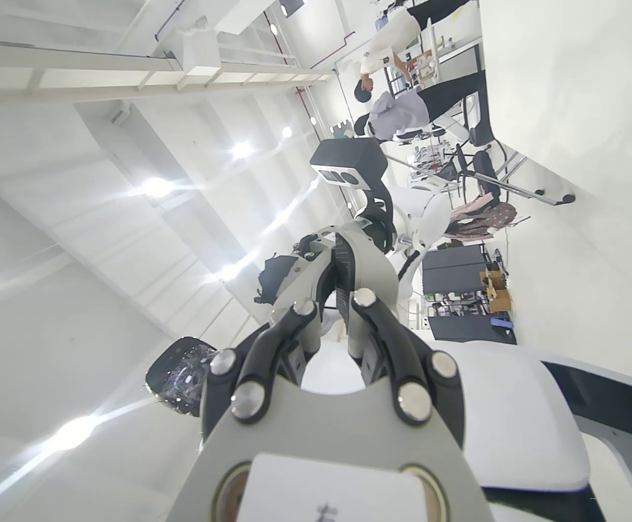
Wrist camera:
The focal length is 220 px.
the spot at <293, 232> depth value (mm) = 6106
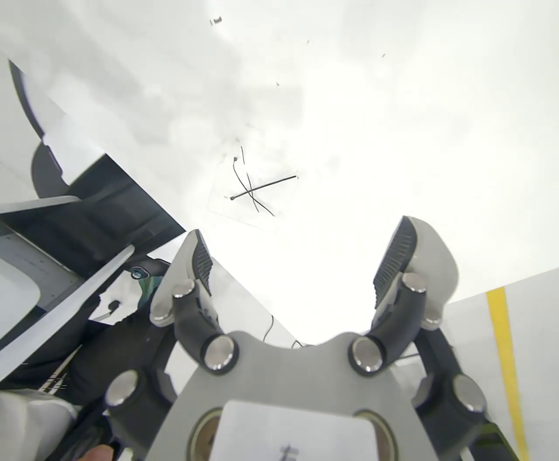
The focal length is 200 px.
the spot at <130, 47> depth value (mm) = 202
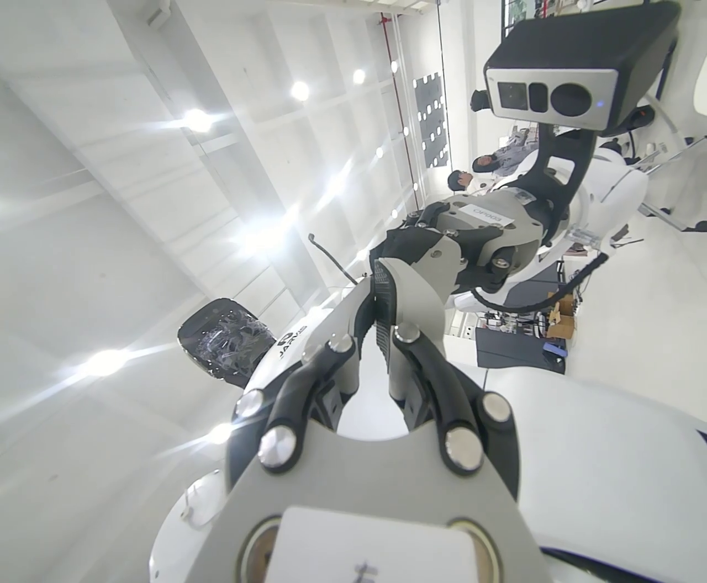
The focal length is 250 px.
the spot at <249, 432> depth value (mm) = 63
